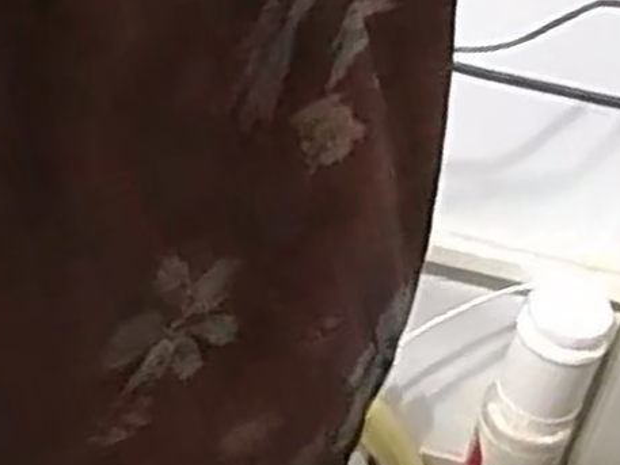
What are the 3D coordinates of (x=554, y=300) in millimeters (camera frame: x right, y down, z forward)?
(211, 59, 935)

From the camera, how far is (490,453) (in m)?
1.003

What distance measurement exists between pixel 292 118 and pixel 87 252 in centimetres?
4.8

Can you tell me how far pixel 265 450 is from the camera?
0.792 ft

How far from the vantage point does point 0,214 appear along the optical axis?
196mm

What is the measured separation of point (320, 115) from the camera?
0.666 ft

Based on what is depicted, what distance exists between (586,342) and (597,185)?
0.448 feet

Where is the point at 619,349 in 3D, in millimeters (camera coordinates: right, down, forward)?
(272, 103, 951)

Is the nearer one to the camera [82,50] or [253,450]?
[82,50]

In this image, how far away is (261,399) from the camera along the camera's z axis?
23.7 centimetres

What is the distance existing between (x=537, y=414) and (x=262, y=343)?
784mm

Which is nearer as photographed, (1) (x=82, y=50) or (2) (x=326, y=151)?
(1) (x=82, y=50)

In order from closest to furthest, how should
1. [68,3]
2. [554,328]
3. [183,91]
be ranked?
[68,3] < [183,91] < [554,328]

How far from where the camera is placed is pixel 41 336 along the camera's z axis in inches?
8.60

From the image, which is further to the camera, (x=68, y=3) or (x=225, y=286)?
(x=225, y=286)

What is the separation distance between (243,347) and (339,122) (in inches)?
2.29

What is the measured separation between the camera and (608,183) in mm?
933

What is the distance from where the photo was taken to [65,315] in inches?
8.55

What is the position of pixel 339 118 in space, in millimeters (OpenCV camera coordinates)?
(6, -21, 204)

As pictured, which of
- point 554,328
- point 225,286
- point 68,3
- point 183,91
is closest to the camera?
point 68,3

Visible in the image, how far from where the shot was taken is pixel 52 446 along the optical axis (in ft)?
0.779

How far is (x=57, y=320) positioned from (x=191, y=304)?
0.029m
